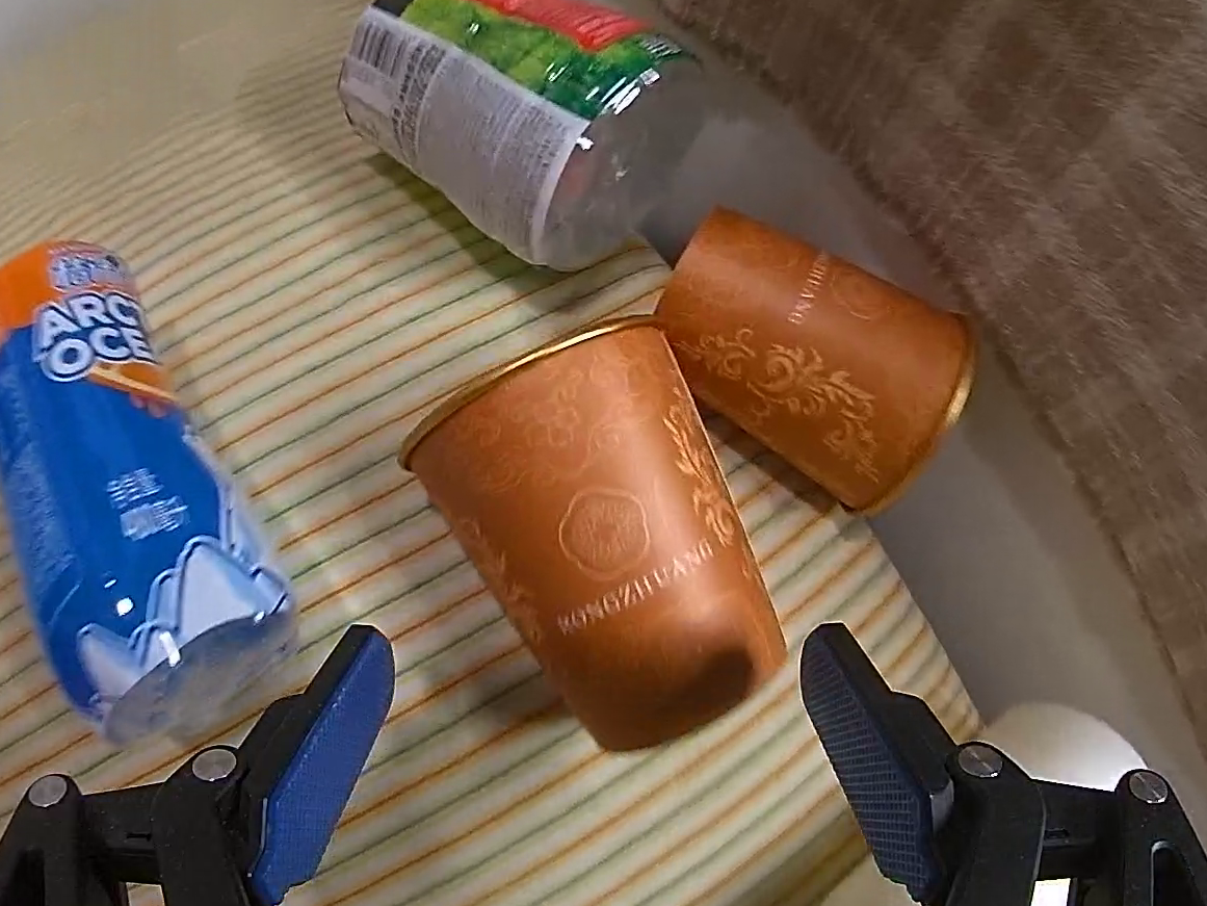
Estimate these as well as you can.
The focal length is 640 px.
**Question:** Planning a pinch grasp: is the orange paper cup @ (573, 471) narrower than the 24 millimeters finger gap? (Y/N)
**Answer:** N

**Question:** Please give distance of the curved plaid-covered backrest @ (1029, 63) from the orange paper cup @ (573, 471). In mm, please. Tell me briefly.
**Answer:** Just about 149 millimeters.

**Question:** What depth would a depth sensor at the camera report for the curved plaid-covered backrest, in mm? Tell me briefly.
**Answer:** Looks like 107 millimeters.

